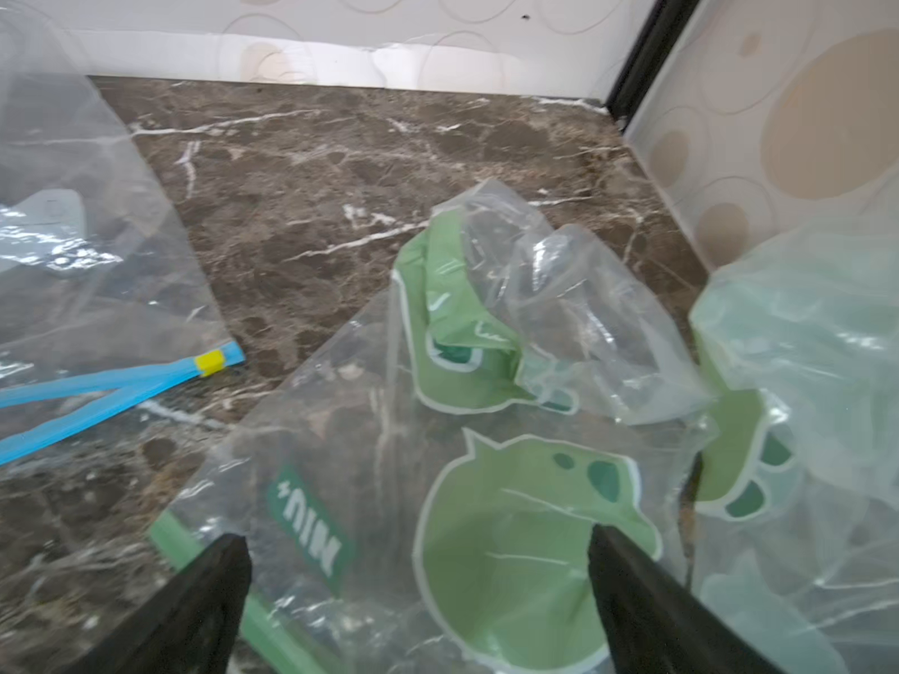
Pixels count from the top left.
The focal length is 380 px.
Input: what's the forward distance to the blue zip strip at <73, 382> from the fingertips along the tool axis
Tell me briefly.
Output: The blue zip strip at <73, 382> is 11.7 cm ahead.
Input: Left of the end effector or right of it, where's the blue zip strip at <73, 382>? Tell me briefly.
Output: left
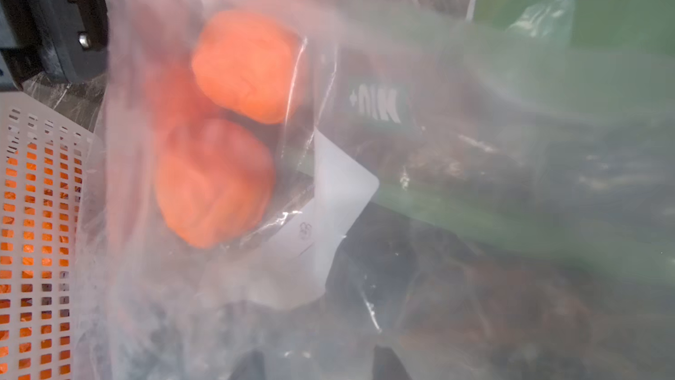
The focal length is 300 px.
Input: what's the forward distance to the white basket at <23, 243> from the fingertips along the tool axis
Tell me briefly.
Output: The white basket at <23, 243> is 14.1 cm ahead.
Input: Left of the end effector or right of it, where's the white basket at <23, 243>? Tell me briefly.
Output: left
